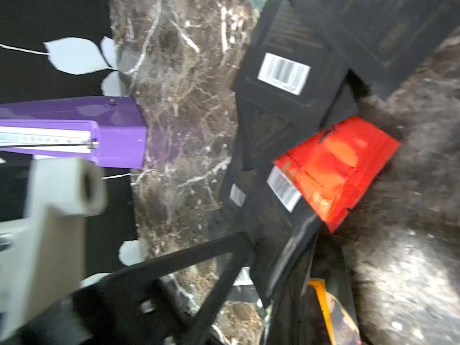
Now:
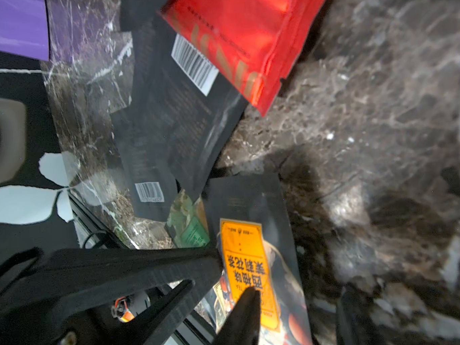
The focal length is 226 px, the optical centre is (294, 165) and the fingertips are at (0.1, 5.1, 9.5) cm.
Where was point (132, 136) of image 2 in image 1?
[225, 230]
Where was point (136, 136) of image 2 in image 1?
[230, 230]
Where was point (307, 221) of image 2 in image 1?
[400, 300]
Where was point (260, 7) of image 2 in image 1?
[336, 160]
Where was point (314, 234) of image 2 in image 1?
[409, 311]
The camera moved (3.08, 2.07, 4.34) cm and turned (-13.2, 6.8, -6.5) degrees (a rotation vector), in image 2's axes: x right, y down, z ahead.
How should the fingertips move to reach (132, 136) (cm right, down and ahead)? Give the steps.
Match in image 1: (225, 230)
Lens distortion: small
With the camera's turn undone = (225, 230) rotated by (13.2, -6.8, 6.5) degrees = (193, 168)
Disparity in x = 193 - 132 = 61 px
Pixels from centre = 193 - 294 = -101 px
Depth = (focal length * move right - pixels from centre * move ahead) / disparity = (226 * 3.08 - (-101) * 4.34) / 61 = (696.08 - (-438.34)) / 61 = 1134.42 / 61 = 18.6 cm
Right of the camera ≈ -13.4 cm
Down from the camera ≈ -2.2 cm
Offset = (right, down, depth) - fingertips = (-13.4, -2.2, 18.6) - (0.1, 5.1, 9.5) = (-13.5, -7.3, 9.1) cm
Between the fingers? no
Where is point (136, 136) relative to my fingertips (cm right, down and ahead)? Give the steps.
Match in image 1: (230, 230)
Lens distortion: small
With the camera's turn undone = (230, 230) rotated by (13.2, -6.8, 6.5) degrees = (199, 169)
Disparity in x = 199 - 136 = 63 px
Pixels from centre = 199 - 294 = -95 px
Depth = (focal length * move right - pixels from centre * move ahead) / disparity = (226 * 3.08 - (-95) * 4.34) / 63 = (696.08 - (-412.3)) / 63 = 1108.38 / 63 = 17.6 cm
Right of the camera ≈ -12.4 cm
Down from the camera ≈ -2.1 cm
Offset = (right, down, depth) - fingertips = (-12.4, -2.1, 17.6) - (0.1, 5.1, 9.5) = (-12.5, -7.2, 8.1) cm
Between the fingers? no
